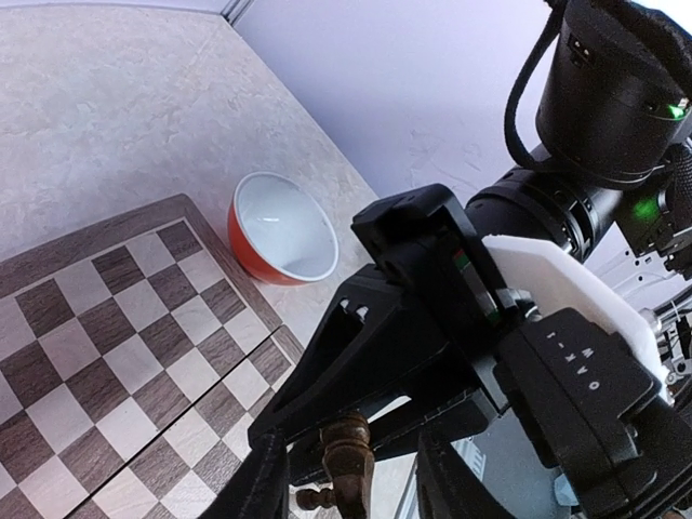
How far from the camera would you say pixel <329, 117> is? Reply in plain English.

The camera sees pixel <329, 117> at a depth of 71 cm.

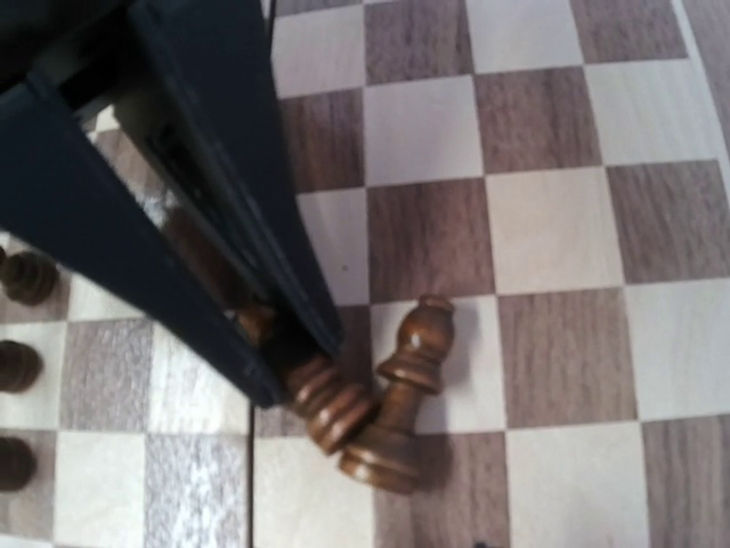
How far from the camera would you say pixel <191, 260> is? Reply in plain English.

The camera sees pixel <191, 260> at a depth of 15 cm.

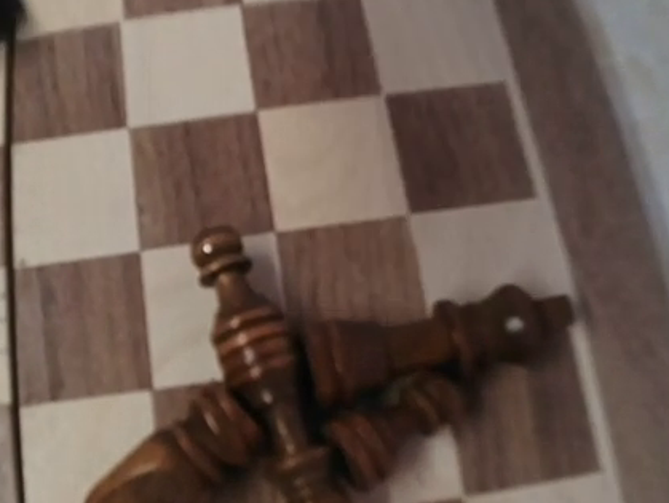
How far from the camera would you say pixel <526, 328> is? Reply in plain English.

The camera sees pixel <526, 328> at a depth of 16 cm.

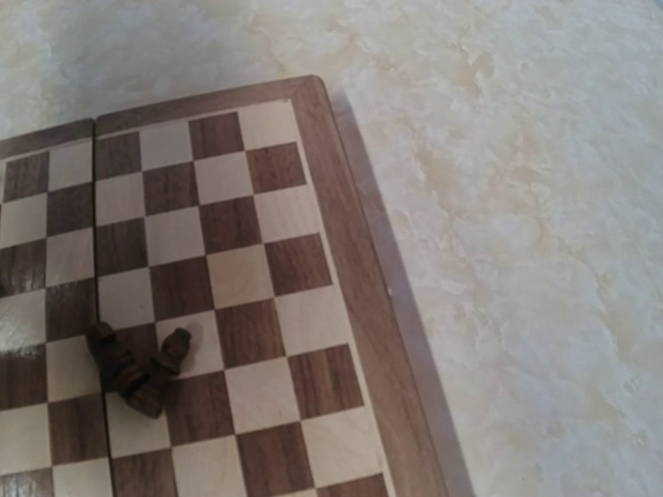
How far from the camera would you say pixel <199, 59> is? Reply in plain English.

The camera sees pixel <199, 59> at a depth of 38 cm.

